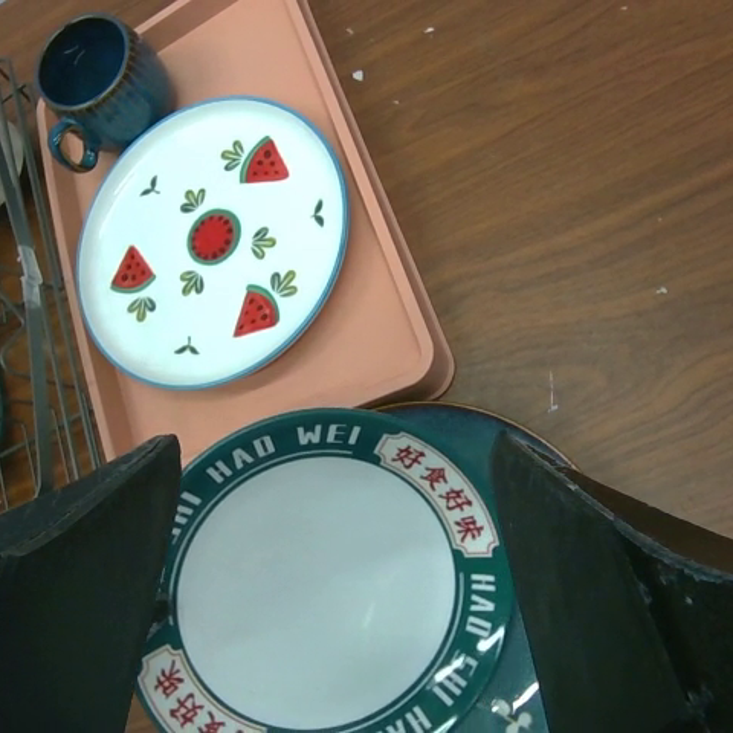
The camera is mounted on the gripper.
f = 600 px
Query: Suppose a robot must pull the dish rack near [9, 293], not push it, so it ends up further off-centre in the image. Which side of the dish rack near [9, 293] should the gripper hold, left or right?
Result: left
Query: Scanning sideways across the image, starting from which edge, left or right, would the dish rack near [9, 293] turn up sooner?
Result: left
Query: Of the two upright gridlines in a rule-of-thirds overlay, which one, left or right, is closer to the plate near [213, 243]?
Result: left
